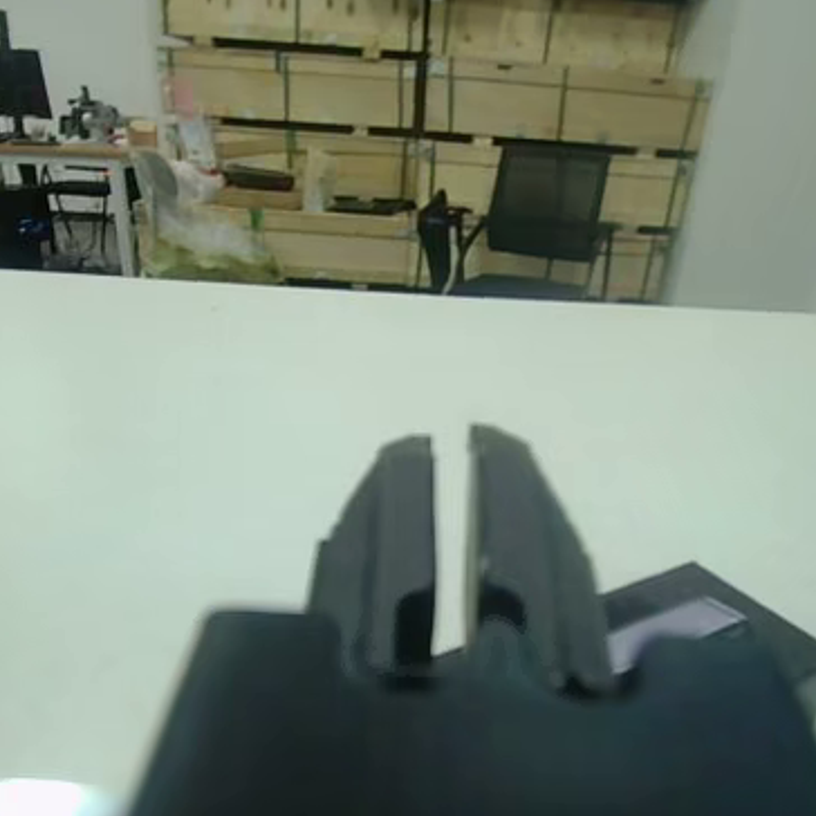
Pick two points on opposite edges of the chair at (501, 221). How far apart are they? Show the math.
True size ≈ 66.4 cm
Edge pixels: (418, 221), (599, 221)
Size in the image = 599 - 418 = 181 px
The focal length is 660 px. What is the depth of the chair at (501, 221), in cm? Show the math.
Distance = focal length · true size / size in the image = 660 · 66.4 / 181 = 242.1 cm
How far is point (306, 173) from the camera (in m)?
2.43
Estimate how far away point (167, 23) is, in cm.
227.0
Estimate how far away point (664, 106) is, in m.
2.50
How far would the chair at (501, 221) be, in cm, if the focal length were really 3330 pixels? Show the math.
Distance = focal length · true size / size in the image = 3330 · 66.4 / 181 = 1221.6 cm
